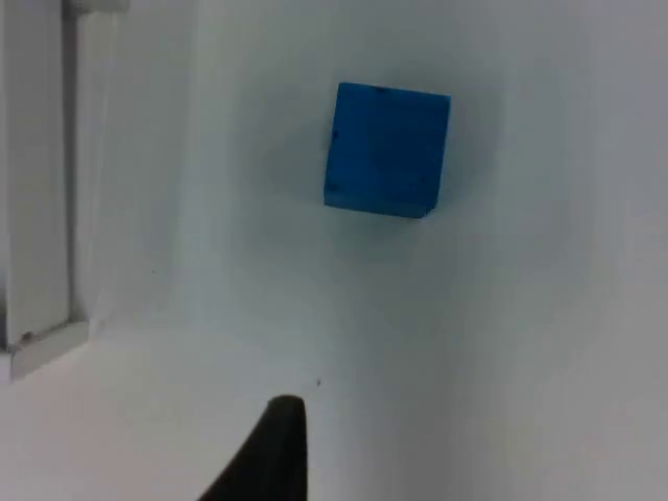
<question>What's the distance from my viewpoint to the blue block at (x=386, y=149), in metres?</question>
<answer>About 0.274 m</answer>
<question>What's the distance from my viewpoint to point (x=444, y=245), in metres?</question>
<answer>About 0.322 m</answer>
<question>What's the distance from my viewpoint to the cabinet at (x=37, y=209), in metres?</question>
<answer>About 0.283 m</answer>
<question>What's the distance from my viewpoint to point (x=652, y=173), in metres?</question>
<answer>About 0.325 m</answer>
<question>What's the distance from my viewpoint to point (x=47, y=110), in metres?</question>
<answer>About 0.293 m</answer>
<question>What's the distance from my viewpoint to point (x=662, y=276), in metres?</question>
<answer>About 0.321 m</answer>
